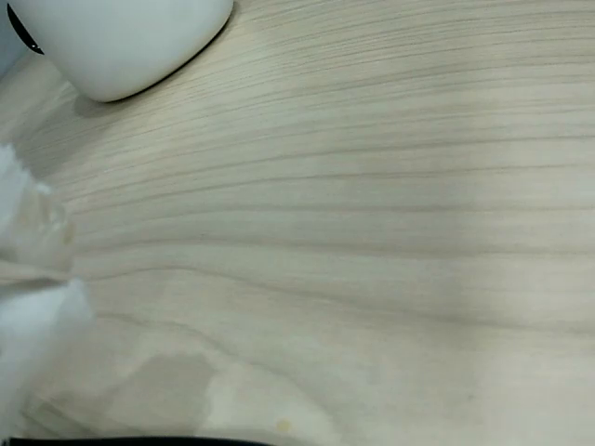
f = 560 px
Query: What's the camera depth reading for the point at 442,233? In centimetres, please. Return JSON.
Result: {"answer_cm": 9.8}
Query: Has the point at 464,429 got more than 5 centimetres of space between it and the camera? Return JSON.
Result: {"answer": true}
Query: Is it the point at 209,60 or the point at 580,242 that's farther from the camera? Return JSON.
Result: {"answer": "point at 209,60"}
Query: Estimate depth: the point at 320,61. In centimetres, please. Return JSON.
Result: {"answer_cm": 15.3}
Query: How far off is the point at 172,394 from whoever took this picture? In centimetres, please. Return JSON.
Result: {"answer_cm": 10.1}
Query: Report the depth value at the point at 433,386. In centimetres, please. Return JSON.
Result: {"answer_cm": 8.1}
